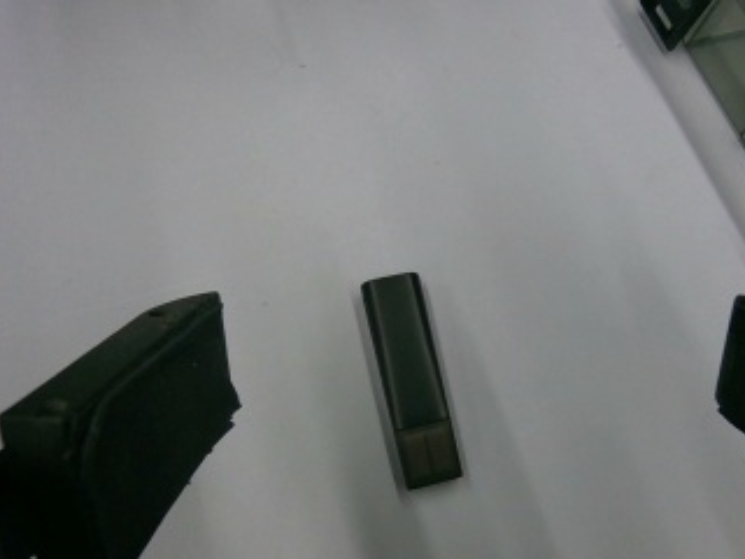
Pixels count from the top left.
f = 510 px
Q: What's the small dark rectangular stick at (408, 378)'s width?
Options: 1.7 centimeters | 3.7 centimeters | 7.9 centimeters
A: 1.7 centimeters
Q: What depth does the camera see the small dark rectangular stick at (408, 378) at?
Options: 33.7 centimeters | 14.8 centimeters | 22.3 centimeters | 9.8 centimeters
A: 14.8 centimeters
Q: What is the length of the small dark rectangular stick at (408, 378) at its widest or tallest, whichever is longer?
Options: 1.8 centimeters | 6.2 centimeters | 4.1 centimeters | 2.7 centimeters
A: 6.2 centimeters
